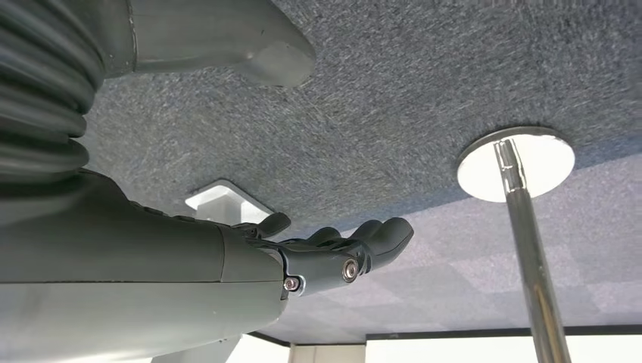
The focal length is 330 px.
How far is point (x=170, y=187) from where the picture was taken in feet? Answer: 4.5
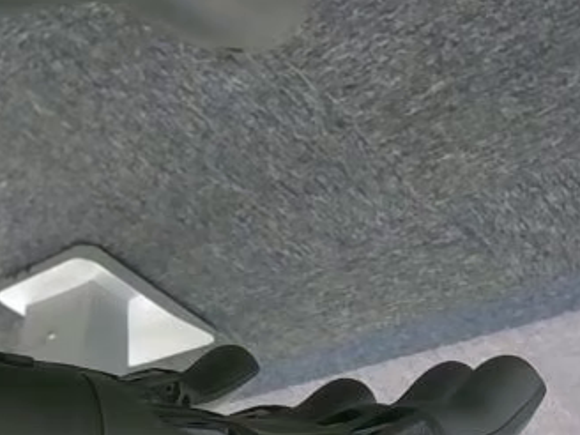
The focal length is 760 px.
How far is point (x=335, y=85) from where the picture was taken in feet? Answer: 3.1
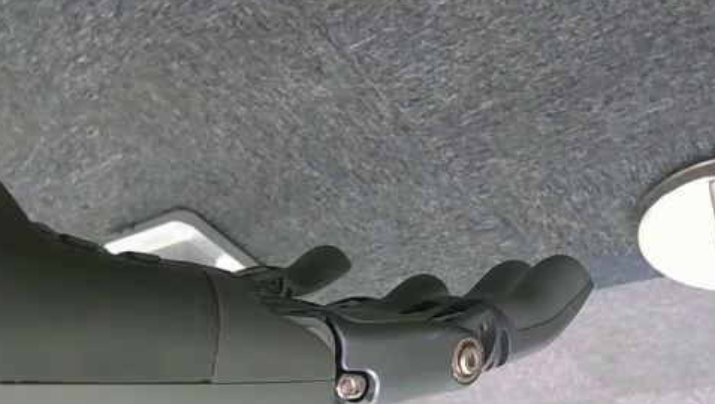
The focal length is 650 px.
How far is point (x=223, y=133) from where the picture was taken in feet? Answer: 3.6
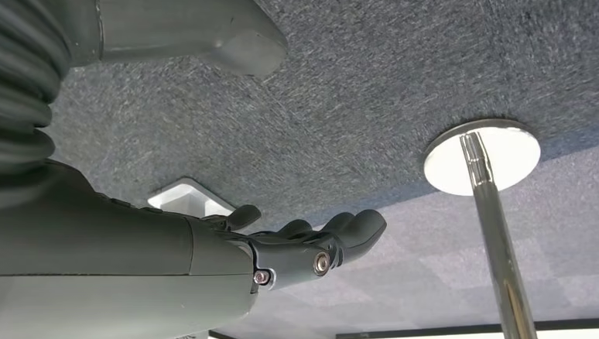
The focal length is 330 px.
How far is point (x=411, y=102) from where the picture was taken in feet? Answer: 3.0
